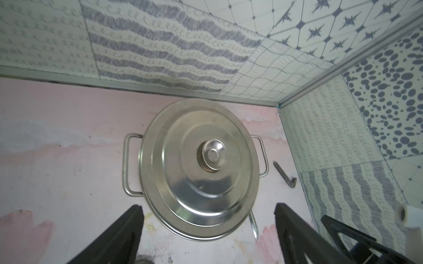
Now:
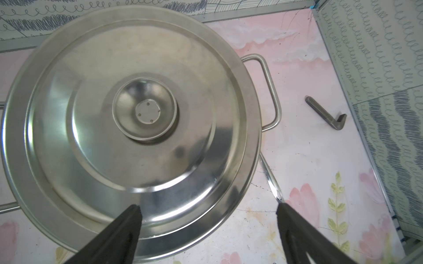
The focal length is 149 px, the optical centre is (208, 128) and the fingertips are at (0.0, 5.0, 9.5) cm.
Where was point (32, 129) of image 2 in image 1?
[164, 152]
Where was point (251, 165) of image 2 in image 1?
[255, 195]
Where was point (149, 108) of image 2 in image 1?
[213, 154]
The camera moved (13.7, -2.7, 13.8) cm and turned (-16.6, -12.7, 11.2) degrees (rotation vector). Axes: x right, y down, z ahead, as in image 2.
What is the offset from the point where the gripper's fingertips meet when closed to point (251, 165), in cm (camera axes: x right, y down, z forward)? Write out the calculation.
Same point in image 1: (255, 195)
Lens distortion: small
Without the rotation = (255, 195) rotated by (16.6, 12.7, -11.2) degrees = (298, 139)
Parallax in x = 298 - 251 = 47 px
Pixels from centre = 298 - 208 = 90 px
Depth = (focal length * move right - pixels from centre * move ahead) / parallax = (149 * 13.7 - 90 * 13.8) / 47 = (2041.3 - 1242) / 47 = 799.3 / 47 = 17.0 cm
Right of the camera ~ 4.9 cm
Down from the camera ~ 4.0 cm
Offset = (right, down, depth) - fingertips = (4.9, 4.0, 17.0) - (0.0, 5.0, 9.5) = (4.9, -1.0, 7.5) cm
Between the fingers? no
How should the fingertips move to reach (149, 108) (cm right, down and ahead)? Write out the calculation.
Same point in image 1: (213, 154)
Lens distortion: small
Without the rotation = (213, 154) rotated by (16.6, 12.7, -11.2) degrees = (248, 106)
Parallax in x = 248 - 149 = 99 px
Pixels from centre = 248 - 208 = 40 px
Depth = (focal length * move right - pixels from centre * move ahead) / parallax = (149 * 13.7 - 40 * 13.8) / 99 = (2041.3 - 552) / 99 = 1489.3 / 99 = 15.0 cm
Right of the camera = (x - centre x) * depth / focal length = (149 - 208) * 15.0 / 149 = -5.9 cm
Down from the camera = (y - centre y) * depth / focal length = (108 - 128) * 15.0 / 149 = -2.0 cm
Offset = (right, down, depth) - fingertips = (-5.9, -2.0, 15.0) - (0.0, 5.0, 9.5) = (-5.9, -7.0, 5.5) cm
Between the fingers? no
